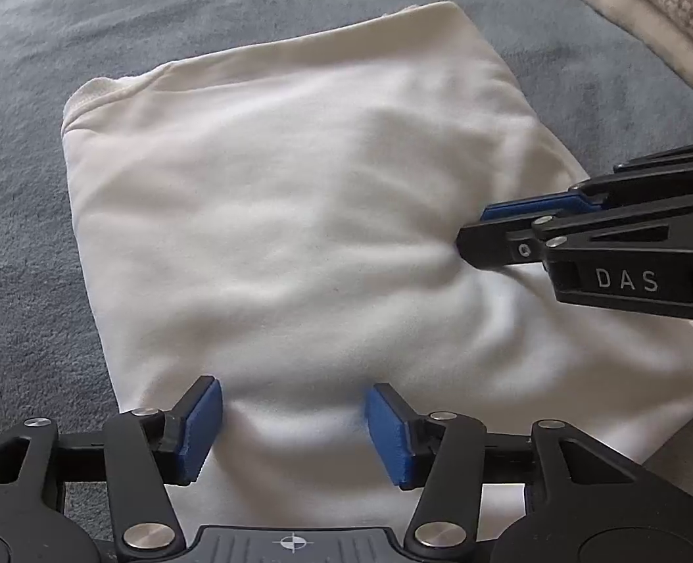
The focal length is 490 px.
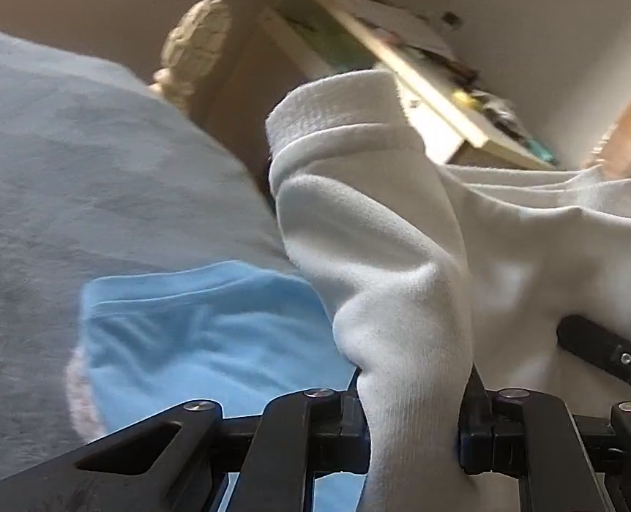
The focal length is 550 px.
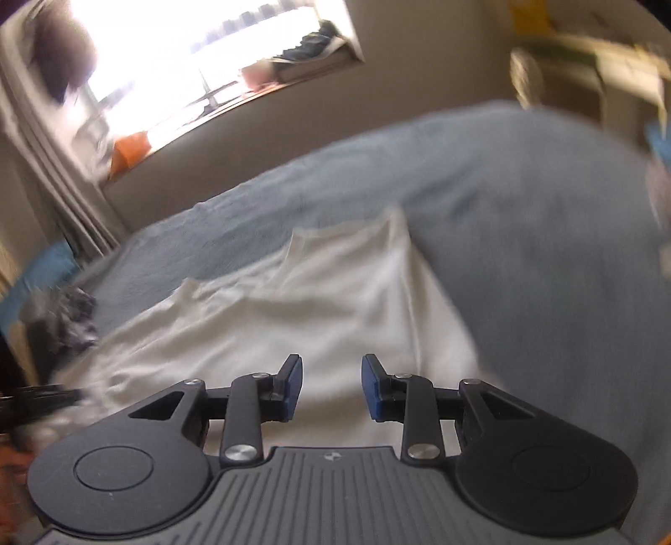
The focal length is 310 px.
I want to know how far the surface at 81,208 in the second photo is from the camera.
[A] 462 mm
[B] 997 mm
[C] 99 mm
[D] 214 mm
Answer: [A] 462 mm
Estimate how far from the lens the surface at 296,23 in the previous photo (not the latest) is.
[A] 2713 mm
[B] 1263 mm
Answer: [B] 1263 mm
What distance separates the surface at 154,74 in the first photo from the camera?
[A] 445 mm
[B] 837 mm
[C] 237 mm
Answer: [C] 237 mm
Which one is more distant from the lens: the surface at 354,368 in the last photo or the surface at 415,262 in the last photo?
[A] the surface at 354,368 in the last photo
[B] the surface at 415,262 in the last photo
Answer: [B] the surface at 415,262 in the last photo
